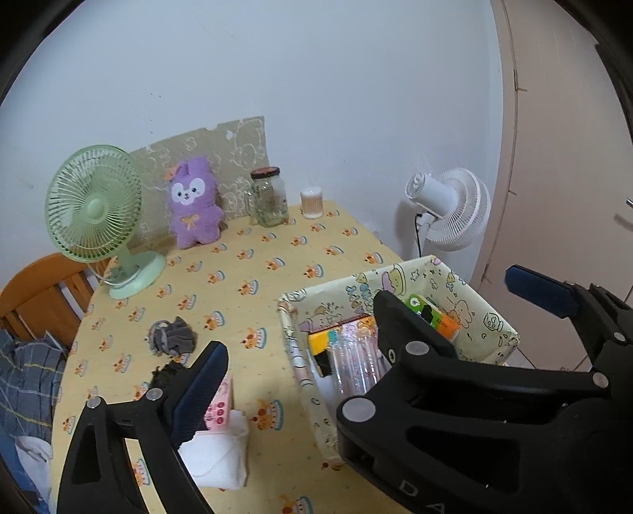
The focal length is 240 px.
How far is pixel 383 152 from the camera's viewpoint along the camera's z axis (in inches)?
27.61

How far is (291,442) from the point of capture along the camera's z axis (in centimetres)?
20.6

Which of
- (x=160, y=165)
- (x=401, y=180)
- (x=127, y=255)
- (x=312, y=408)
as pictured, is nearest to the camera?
(x=312, y=408)

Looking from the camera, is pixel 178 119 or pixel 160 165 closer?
pixel 178 119

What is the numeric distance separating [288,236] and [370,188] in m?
0.381

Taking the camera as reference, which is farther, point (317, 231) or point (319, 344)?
point (317, 231)

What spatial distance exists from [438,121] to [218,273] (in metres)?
0.884

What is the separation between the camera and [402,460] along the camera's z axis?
39 mm

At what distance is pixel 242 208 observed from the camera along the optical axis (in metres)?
0.655

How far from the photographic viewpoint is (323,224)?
1.919ft

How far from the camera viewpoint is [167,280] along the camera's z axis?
1.460 feet

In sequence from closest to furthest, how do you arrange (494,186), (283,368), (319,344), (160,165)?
(319,344), (283,368), (160,165), (494,186)

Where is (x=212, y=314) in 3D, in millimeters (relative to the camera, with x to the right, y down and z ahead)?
(-170, 62, 360)

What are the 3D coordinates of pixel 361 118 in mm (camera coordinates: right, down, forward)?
(126, -474, 613)

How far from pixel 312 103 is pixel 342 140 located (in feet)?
0.477

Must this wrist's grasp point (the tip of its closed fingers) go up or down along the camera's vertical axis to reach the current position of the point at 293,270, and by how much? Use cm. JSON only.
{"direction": "up", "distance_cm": 4.6}

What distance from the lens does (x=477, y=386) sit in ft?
0.161

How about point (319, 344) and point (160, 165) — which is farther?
point (160, 165)

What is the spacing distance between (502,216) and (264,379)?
1237 mm

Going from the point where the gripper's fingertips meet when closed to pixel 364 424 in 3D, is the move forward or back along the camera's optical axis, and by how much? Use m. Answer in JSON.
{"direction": "back", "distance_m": 0.081}

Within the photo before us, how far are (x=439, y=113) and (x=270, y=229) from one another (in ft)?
2.435

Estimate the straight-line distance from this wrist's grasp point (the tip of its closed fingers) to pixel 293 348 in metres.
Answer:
0.064

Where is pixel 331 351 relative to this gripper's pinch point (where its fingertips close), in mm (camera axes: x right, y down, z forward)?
(12, 41, 109)

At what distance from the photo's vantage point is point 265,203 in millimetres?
559

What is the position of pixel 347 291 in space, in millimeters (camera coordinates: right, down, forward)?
(30, 16, 254)

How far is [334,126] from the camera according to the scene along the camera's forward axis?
607mm

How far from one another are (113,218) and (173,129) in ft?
1.011
